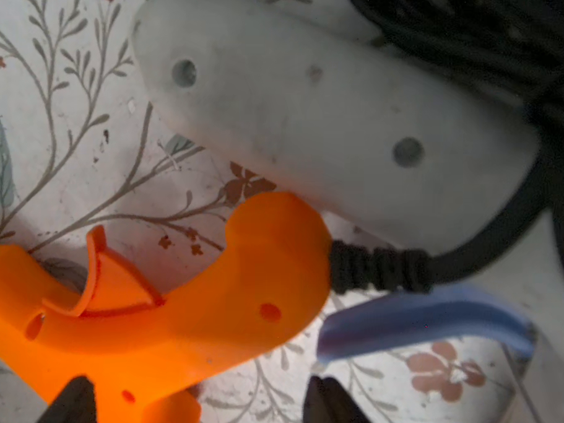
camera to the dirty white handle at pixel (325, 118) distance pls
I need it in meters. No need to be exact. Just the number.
0.09

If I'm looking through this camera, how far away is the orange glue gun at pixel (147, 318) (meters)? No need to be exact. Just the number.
0.11

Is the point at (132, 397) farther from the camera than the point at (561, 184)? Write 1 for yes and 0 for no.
1

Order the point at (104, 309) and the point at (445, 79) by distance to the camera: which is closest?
point at (445, 79)

